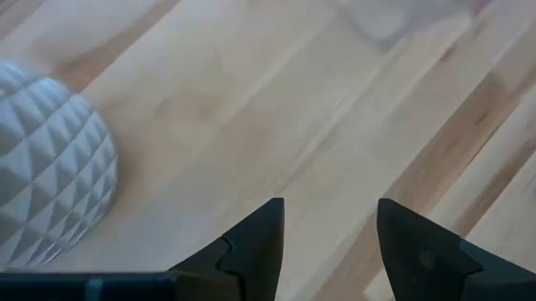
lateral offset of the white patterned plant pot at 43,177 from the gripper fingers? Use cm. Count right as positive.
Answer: -12.4
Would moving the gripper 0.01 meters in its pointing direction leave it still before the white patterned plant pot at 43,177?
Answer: yes
